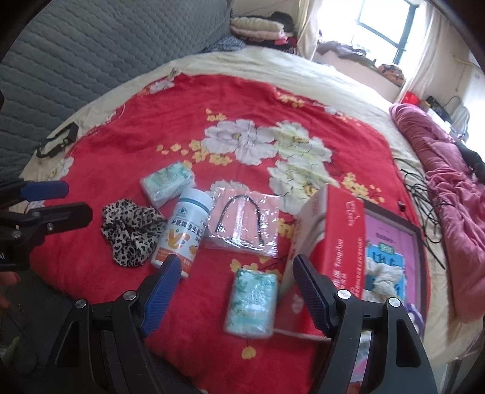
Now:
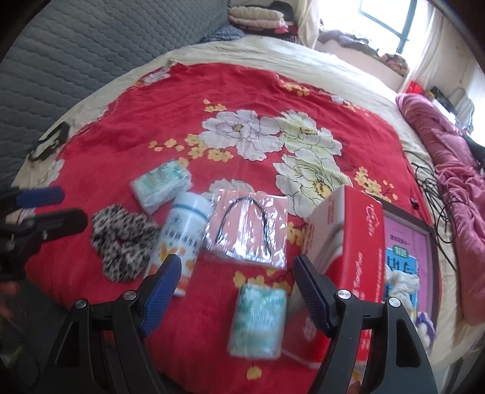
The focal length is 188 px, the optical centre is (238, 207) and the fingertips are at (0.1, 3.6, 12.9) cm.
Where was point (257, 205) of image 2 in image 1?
[252, 202]
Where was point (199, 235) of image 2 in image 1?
[202, 225]
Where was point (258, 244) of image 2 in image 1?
[252, 235]
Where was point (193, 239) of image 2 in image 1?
[196, 227]
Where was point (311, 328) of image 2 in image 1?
[299, 302]
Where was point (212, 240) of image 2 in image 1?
[212, 230]
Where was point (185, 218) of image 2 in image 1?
[190, 209]
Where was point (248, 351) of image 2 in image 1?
[243, 329]
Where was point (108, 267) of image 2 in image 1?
[117, 252]
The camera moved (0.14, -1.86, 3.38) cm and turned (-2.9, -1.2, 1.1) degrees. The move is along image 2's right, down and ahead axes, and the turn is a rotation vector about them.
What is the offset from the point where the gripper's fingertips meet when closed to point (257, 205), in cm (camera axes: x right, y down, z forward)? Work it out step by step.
Same point in image 1: (252, 202)
Lens distortion: small
Without the rotation = (252, 202) rotated by (2.9, 1.2, -1.1) degrees = (256, 192)
Disparity in y = 192 - 205 = -13 px
Pixels from centre = 192 - 207 = -15 px
Depth = (focal length * move down - pixels from centre * move ahead) / disparity = (188 * (-1.86) - (-15) * 3.38) / (-13) = (-349.68 - (-50.7)) / (-13) = -298.98 / (-13) = 23.0 cm
Right of the camera = (x - centre x) * depth / focal length = (257 - 238) * 23.0 / 188 = 2.3 cm
Down from the camera = (y - centre y) * depth / focal length = (205 - 207) * 23.0 / 188 = -0.2 cm
From the fingertips = (right, down, depth) - fingertips = (2.3, -0.2, 23.0) - (0.1, 3.6, 12.9) = (2.2, -3.8, 10.1) cm
Would the fingertips close on that exact spot? no
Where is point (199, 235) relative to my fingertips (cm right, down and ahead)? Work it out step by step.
Same point in image 1: (202, 225)
Lens distortion: small
Without the rotation = (202, 225) rotated by (2.9, 1.2, -1.1) degrees = (206, 216)
Disparity in y = 216 - 235 = -19 px
Pixels from centre = 216 - 207 = 9 px
Depth = (focal length * move down - pixels from centre * move ahead) / disparity = (188 * (-1.86) - 9 * 3.38) / (-19) = (-349.68 - 30.42) / (-19) = -380.1 / (-19) = 20.0 cm
Right of the camera ~ -4.3 cm
Down from the camera ~ 3.1 cm
From the fingertips = (right, down, depth) - fingertips = (-4.3, 3.1, 20.0) - (0.1, 3.6, 12.9) = (-4.4, -0.5, 7.1) cm
Would the fingertips close on that exact spot? no
